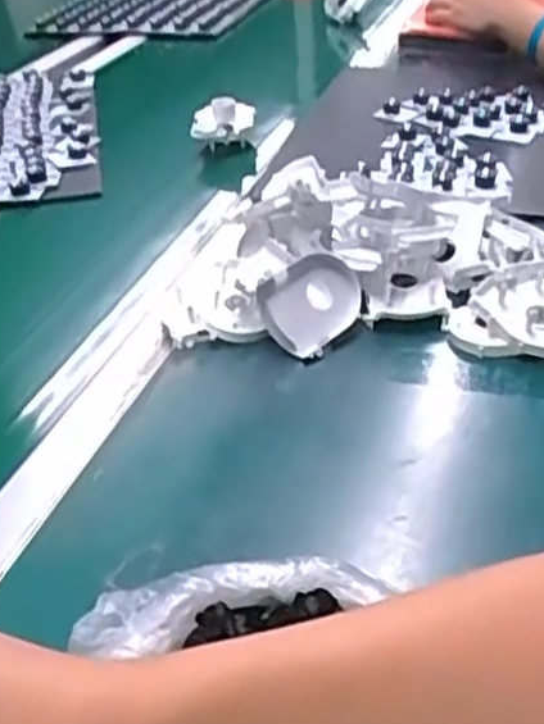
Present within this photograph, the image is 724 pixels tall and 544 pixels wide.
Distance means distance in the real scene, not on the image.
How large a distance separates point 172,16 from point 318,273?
905mm

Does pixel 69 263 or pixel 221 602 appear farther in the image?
pixel 69 263

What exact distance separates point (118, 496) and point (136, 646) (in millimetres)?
145

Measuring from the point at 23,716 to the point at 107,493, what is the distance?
0.859ft

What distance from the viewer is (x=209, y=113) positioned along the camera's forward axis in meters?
1.021

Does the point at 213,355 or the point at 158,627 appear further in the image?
the point at 213,355

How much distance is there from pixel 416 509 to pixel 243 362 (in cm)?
21.8

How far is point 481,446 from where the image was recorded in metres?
0.558

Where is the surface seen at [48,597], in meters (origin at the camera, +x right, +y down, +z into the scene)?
(-0.130, 0.137, 0.511)

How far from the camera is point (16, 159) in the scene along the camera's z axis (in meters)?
0.991

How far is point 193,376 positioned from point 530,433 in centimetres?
25.7

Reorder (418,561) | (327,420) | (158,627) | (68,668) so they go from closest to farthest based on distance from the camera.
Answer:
(68,668), (158,627), (418,561), (327,420)

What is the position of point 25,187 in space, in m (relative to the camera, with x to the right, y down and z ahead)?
(-0.253, -0.178, 0.934)

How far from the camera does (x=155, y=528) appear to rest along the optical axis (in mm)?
524

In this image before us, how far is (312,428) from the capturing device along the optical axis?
23.82 inches

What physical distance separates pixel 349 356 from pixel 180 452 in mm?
156

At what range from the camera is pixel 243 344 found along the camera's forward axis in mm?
694

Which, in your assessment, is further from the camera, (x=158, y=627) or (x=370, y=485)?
(x=370, y=485)

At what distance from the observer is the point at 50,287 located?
3.251ft

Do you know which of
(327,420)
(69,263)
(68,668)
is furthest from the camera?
(69,263)

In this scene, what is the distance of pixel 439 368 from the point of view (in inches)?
25.41

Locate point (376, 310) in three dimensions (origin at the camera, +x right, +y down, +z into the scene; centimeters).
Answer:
(8.3, -4.0, 69.6)

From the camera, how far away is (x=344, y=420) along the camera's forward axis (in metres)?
0.608
